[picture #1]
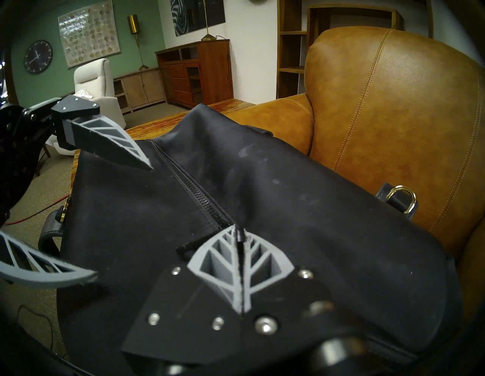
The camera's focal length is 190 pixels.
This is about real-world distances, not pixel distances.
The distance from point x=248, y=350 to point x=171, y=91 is 11.9 feet.
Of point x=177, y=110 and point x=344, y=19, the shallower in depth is point x=344, y=19.
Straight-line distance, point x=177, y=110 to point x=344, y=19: 8.8 feet.
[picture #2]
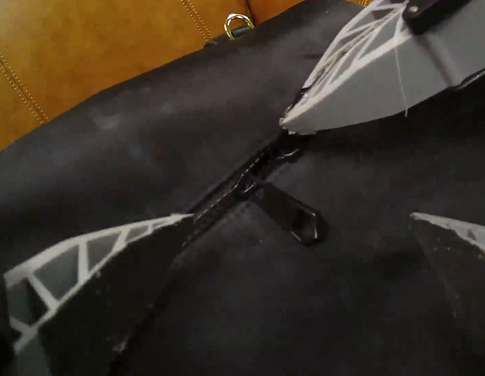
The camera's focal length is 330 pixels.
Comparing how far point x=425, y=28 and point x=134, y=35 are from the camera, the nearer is point x=425, y=28.
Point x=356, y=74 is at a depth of 0.3 feet.
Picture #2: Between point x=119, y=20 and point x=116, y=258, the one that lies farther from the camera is point x=119, y=20.
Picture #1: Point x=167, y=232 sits 0.4 feet from the camera.
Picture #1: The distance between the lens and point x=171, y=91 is 10.0 feet.
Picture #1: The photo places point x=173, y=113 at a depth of 9.6 feet.
